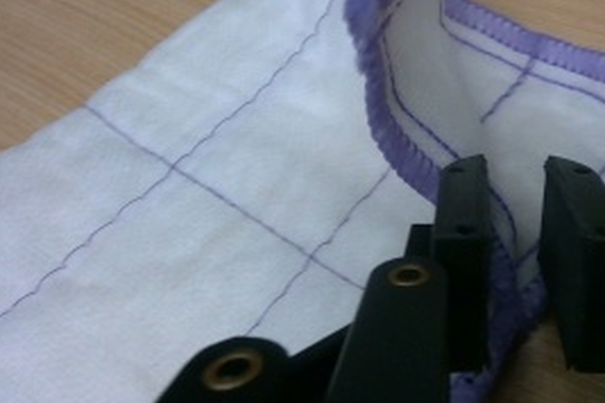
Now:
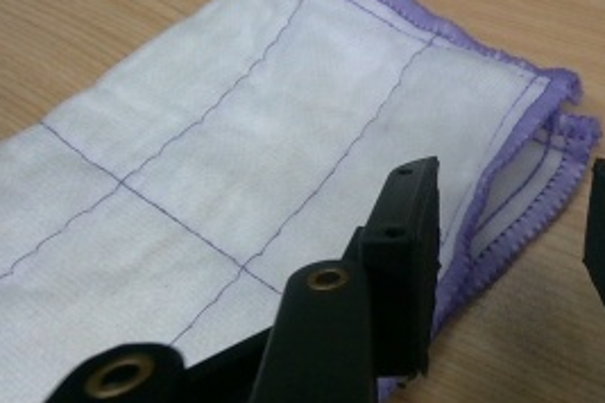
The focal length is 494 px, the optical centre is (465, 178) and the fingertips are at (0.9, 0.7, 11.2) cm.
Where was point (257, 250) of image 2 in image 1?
[324, 237]
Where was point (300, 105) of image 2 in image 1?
[359, 81]
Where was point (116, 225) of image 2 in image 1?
[171, 212]
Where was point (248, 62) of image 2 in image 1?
[299, 37]
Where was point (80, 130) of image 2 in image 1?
[126, 112]
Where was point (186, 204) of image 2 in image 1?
[245, 189]
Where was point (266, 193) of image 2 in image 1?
[331, 176]
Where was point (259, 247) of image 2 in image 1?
[327, 235]
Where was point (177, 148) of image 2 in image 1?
[230, 129]
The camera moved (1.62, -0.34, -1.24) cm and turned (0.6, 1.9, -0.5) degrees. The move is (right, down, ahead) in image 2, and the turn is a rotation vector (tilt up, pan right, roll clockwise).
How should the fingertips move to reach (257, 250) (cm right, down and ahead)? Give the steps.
In image 1: (324, 237)
Lens distortion: small
Corrected for the turn = (324, 237) rotated by (-0.6, -1.9, 0.5) degrees = (305, 242)
Parallax in x = 305 - 257 = 48 px
Pixels from centre = 305 - 465 = -160 px
Depth = (focal length * move right - pixels from centre * move ahead) / parallax = (494 * 1.62 - (-160) * (-1.24)) / 48 = (800.28 - 198.4) / 48 = 601.88 / 48 = 12.5 cm
Right of the camera = (x - centre x) * depth / focal length = (257 - 465) * 12.5 / 494 = -5.3 cm
Down from the camera = (y - centre y) * depth / focal length = (250 - 178) * 12.5 / 494 = 1.8 cm
Offset = (right, down, depth) - fingertips = (-5.3, 1.8, 12.5) - (0.9, 0.7, 11.2) = (-6.2, 1.1, 1.3) cm
Would closing now pinch that exact spot? no
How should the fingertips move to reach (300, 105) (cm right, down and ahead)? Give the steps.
In image 1: (359, 81)
Lens distortion: small
Corrected for the turn = (359, 81) rotated by (-0.6, -1.9, 0.5) degrees = (343, 85)
Parallax in x = 343 - 300 = 43 px
Pixels from centre = 343 - 465 = -122 px
Depth = (focal length * move right - pixels from centre * move ahead) / parallax = (494 * 1.62 - (-122) * (-1.24)) / 43 = (800.28 - 151.28) / 43 = 649 / 43 = 15.1 cm
Right of the camera = (x - centre x) * depth / focal length = (300 - 465) * 15.1 / 494 = -5.0 cm
Down from the camera = (y - centre y) * depth / focal length = (105 - 178) * 15.1 / 494 = -2.2 cm
Offset = (right, down, depth) - fingertips = (-5.0, -2.2, 15.1) - (0.9, 0.7, 11.2) = (-5.9, -2.9, 3.9) cm
Would closing now pinch that exact spot? no
